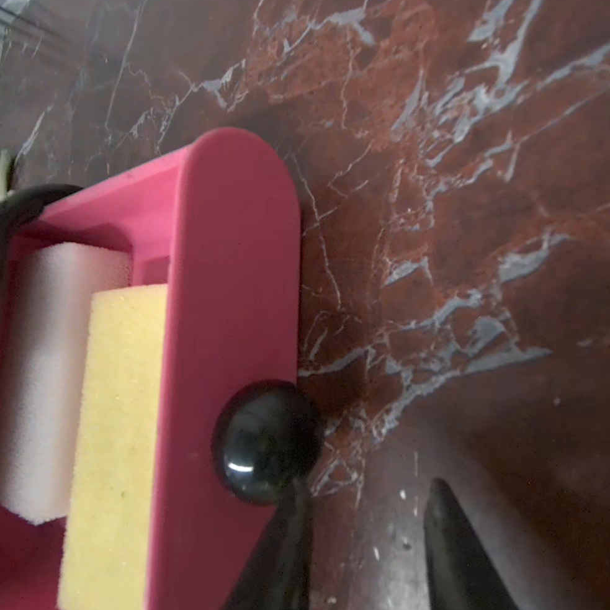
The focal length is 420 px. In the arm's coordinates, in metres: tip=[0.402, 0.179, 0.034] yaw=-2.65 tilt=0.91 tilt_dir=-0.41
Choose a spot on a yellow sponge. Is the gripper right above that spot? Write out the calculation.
Yellow sponge: at (102, 578)
Spot straight below the gripper: (423, 472)
Offset right in the picture ≈ -0.108 m
Offset up in the picture ≈ -0.042 m
Picture right, in the arm's axes = (cos(yaw), sin(yaw)) = (cos(-2.65), sin(-2.65)) = (-0.882, -0.472)
Picture up, in the arm's axes = (-sin(yaw), cos(yaw)) = (0.472, -0.882)
Move = offset right × picture right + offset up × picture up = -0.108 × (-0.882, -0.472) + (-0.042) × (0.472, -0.882) = (0.075, 0.088) m
Goal = tip + move = (0.402, 0.179) + (0.075, 0.088) = (0.477, 0.267) m
Distance to move = √(0.075² + 0.088²) = 0.116 m
Lined up (within 0.02 m)? 0.116 ≥ 0.02, so no
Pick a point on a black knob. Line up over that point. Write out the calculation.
Black knob: at (267, 439)
Spot straight below the gripper: (423, 472)
Offset right in the picture ≈ -0.027 m
Offset up in the picture ≈ 0.009 m
Picture right, in the arm's axes = (cos(yaw), sin(yaw)) = (cos(-2.65), sin(-2.65)) = (-0.882, -0.472)
Picture up, in the arm's axes = (-sin(yaw), cos(yaw)) = (0.472, -0.882)
Move = offset right × picture right + offset up × picture up = -0.027 × (-0.882, -0.472) + 0.009 × (0.472, -0.882) = (0.028, 0.005) m
Goal = tip + move = (0.402, 0.179) + (0.028, 0.005) = (0.430, 0.184) m
Distance to move = √(0.028² + 0.005²) = 0.028 m
Lined up to begin with (within 0.02 m)? 0.028 ≥ 0.02, so no
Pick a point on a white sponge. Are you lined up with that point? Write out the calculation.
White sponge: at (64, 273)
Spot straight below the gripper: (423, 472)
Offset right in the picture ≈ -0.159 m
Offset up in the picture ≈ 0.060 m
Picture right, in the arm's axes = (cos(yaw), sin(yaw)) = (cos(-2.65), sin(-2.65)) = (-0.882, -0.472)
Picture up, in the arm's axes = (-sin(yaw), cos(yaw)) = (0.472, -0.882)
Move = offset right × picture right + offset up × picture up = -0.159 × (-0.882, -0.472) + 0.060 × (0.472, -0.882) = (0.169, 0.022) m
Goal = tip + move = (0.402, 0.179) + (0.169, 0.022) = (0.571, 0.201) m
Distance to move = √(0.169² + 0.022²) = 0.170 m
Lined up (within 0.02 m)? 0.170 ≥ 0.02, so no
